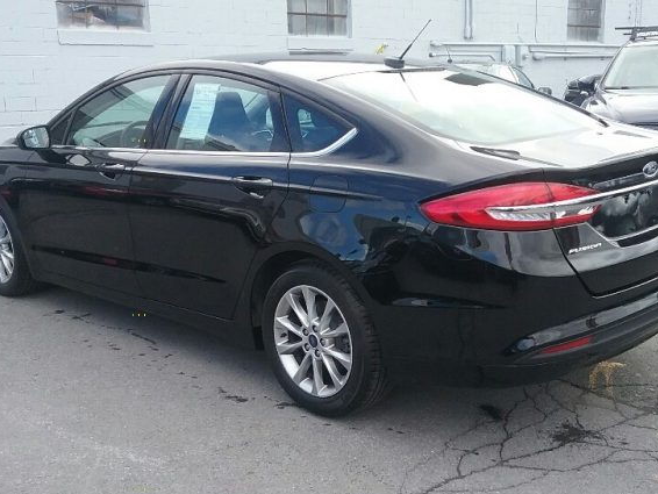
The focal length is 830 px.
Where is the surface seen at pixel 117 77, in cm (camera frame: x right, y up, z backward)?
(-127, 102, -507)

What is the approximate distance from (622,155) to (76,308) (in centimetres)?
363

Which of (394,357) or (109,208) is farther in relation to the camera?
(109,208)

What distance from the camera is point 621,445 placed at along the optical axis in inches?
135

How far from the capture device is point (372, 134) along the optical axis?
11.8 ft

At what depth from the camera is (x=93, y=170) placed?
4.79 metres

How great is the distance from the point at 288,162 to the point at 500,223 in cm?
111

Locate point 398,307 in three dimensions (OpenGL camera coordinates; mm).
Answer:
(280, -244, -3348)

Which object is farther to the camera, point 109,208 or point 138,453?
point 109,208

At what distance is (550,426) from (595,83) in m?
6.66

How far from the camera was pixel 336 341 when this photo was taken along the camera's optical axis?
3674mm

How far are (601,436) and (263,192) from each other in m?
1.84

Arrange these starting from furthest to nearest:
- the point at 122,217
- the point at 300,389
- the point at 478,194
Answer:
the point at 122,217, the point at 300,389, the point at 478,194

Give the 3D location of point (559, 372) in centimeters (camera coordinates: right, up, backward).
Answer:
(92, -50, -326)

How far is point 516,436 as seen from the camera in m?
3.56

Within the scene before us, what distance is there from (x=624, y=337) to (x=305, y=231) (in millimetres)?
1408

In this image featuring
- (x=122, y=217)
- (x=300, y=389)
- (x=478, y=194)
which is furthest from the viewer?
(x=122, y=217)

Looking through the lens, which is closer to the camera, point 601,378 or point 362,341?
point 362,341

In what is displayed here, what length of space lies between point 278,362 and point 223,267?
0.54 metres

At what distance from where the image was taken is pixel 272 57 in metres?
4.40

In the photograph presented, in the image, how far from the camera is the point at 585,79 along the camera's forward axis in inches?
389

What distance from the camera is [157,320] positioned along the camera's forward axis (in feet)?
17.3

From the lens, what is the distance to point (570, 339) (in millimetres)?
3214
